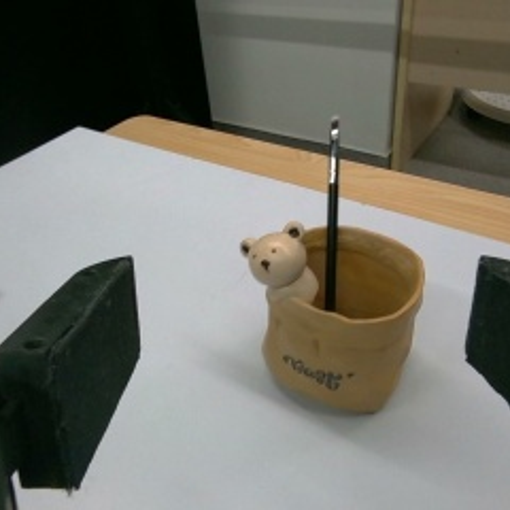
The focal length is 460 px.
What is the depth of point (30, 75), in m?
1.310
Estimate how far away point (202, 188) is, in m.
0.453
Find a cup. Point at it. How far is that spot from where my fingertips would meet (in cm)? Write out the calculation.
Where the fingertips would meet: at (298, 290), depth ≈ 11.2 cm
Cup: at (336, 351), depth ≈ 21.8 cm
Forward = object depth - fingertip depth = 21.8 - 11.2 = 10.6 cm
Right of the fingertips ≈ 2.7 cm
Down from the fingertips ≈ 3.7 cm
Distance = √(forward² + right² + down²) = √(10.6² + 2.7² + 3.7²) = 11.5 cm
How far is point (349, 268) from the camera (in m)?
0.267
